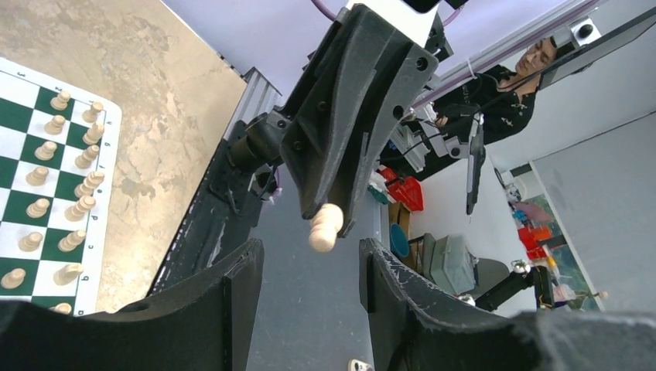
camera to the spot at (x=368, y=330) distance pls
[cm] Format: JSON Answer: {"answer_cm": 76.0}
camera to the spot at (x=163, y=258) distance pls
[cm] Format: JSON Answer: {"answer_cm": 45.7}
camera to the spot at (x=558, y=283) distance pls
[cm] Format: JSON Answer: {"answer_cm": 259.9}
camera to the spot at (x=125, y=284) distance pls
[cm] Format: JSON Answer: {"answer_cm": 40.7}
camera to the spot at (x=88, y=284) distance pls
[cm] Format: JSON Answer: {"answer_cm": 37.5}
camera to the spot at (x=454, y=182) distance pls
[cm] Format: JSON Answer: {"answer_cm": 318.5}
